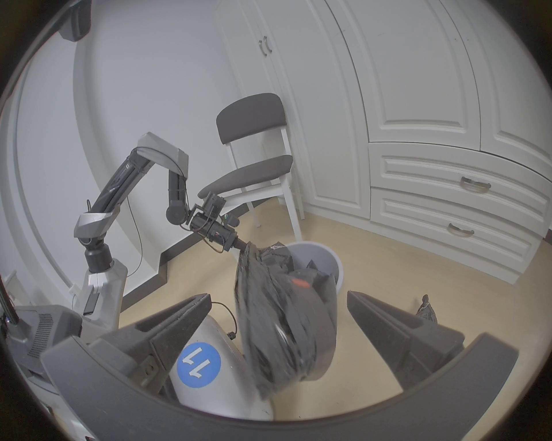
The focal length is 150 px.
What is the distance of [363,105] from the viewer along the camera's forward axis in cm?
40.9

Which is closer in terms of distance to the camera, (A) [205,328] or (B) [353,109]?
(A) [205,328]

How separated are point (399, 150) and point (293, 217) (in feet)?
1.520

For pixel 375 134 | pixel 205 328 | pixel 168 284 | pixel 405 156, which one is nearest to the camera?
pixel 205 328

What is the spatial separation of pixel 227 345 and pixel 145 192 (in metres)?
1.111

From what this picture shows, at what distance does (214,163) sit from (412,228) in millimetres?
1284

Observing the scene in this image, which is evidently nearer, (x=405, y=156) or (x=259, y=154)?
(x=405, y=156)

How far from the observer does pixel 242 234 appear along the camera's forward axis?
105.4 cm

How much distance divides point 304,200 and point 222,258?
653 millimetres

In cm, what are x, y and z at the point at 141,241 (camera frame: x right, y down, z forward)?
(-89.4, 13.2, 77.4)

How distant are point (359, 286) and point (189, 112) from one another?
142.2 centimetres

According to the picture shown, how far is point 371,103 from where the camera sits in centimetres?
38.1

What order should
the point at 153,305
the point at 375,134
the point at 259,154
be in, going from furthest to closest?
the point at 259,154
the point at 153,305
the point at 375,134

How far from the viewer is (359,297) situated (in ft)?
0.252

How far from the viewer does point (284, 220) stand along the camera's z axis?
105.9cm

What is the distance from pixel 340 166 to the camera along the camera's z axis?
0.643 meters

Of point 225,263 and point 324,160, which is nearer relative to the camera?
point 324,160

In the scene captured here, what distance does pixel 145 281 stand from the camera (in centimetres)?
72.4

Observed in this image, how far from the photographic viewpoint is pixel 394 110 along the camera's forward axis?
0.338 meters

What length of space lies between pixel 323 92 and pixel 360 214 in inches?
23.36

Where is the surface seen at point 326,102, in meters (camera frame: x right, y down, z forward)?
(0.212, -0.499, 0.505)

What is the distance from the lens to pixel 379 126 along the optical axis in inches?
16.14

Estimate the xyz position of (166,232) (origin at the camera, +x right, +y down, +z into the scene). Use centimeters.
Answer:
(-84.5, 8.9, 98.9)
